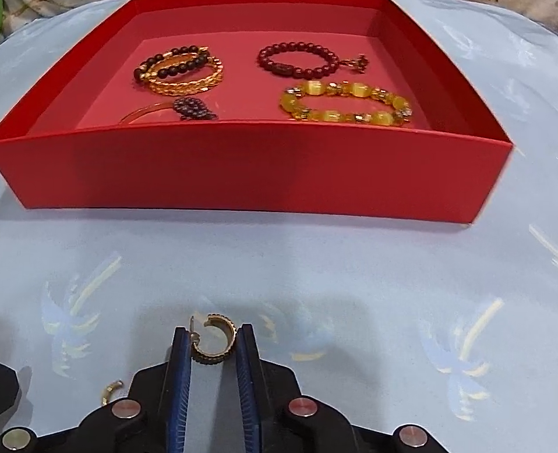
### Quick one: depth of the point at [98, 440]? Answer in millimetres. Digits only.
58

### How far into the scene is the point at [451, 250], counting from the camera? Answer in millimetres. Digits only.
151

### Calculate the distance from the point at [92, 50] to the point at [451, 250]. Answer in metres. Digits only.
0.266

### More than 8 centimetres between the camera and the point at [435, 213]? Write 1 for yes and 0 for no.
1

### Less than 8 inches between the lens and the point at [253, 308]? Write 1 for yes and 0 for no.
1

